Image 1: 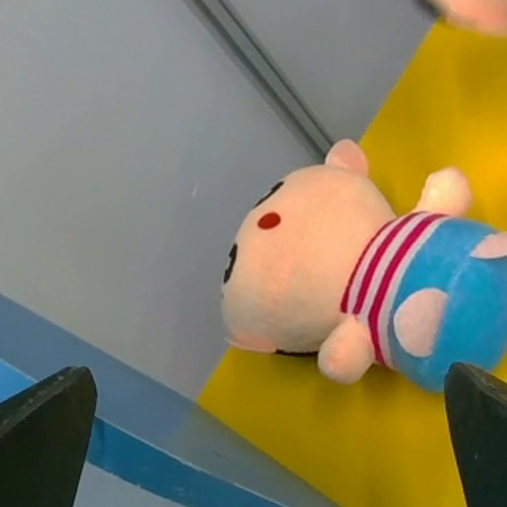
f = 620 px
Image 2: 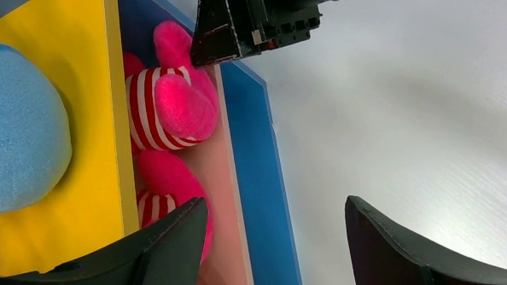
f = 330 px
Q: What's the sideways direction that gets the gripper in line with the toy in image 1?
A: Right.
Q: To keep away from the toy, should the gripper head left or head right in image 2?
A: Right.
